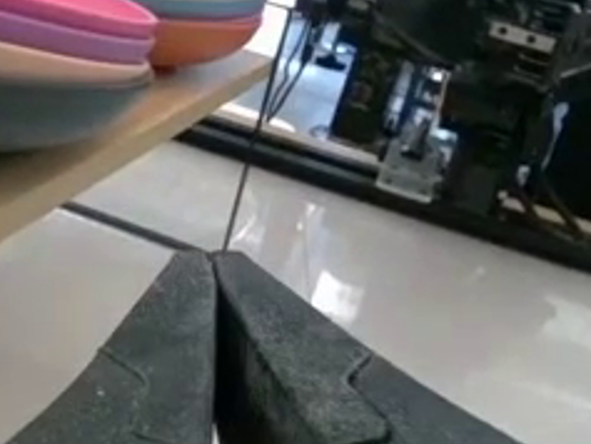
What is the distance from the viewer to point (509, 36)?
63.2cm

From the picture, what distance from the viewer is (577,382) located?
584 mm

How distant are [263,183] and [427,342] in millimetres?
268

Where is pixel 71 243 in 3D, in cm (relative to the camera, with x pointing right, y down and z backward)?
(-15.8, 1.6, -55.4)

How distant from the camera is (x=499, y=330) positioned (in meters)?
0.626

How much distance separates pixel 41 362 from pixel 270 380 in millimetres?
370

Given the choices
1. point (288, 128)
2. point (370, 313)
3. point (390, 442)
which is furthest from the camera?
point (288, 128)

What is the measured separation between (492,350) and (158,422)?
1.804 ft

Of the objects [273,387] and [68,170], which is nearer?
[273,387]

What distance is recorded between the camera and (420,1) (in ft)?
1.931

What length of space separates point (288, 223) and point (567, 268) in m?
0.272

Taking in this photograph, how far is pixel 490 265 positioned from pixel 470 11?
242mm

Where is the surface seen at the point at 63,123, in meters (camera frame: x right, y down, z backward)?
(-0.068, -0.029, -0.229)

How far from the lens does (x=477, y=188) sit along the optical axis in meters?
0.798

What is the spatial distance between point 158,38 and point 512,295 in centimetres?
43.2

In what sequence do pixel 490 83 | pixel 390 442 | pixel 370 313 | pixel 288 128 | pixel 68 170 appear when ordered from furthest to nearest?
pixel 288 128 → pixel 490 83 → pixel 370 313 → pixel 68 170 → pixel 390 442

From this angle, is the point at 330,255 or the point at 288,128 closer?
the point at 330,255

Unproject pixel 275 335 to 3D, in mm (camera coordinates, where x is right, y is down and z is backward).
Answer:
(-2, 11, -82)

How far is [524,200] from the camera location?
84.4 centimetres

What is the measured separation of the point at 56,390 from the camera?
400mm

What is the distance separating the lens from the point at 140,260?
561mm

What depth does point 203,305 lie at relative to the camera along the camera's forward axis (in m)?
0.088

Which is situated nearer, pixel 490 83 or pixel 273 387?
pixel 273 387
